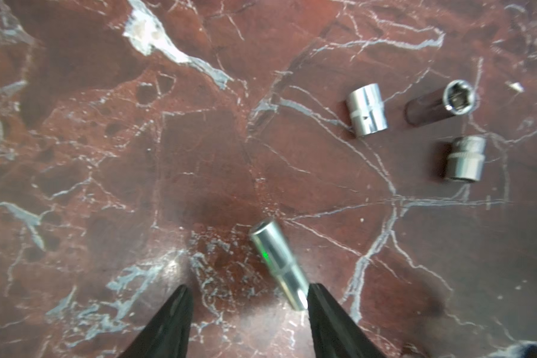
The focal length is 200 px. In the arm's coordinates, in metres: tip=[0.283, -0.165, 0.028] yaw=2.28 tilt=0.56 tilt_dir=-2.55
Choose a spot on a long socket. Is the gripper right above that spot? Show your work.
Long socket: at (278, 264)
Going straight down, the gripper lands at: (248, 283)
Offset right in the image ≈ 0.016 m
Offset up in the image ≈ 0.010 m
Image right, in the arm's axes = (cos(yaw), sin(yaw)) = (cos(2.28), sin(2.28)) = (-0.651, 0.759)
Image up, in the arm's axes = (-sin(yaw), cos(yaw)) = (-0.759, -0.651)
Move = offset right · image right + offset up · image up = 0.016 · (-0.651, 0.759) + 0.010 · (-0.759, -0.651) = (-0.018, 0.006) m
Goal = tip + move = (0.283, -0.165) + (-0.018, 0.006) = (0.265, -0.159) m
Length of the move = √((-0.018)² + 0.006²) = 0.019 m
Lined up (within 0.02 m)? 0.019 < 0.02, so yes
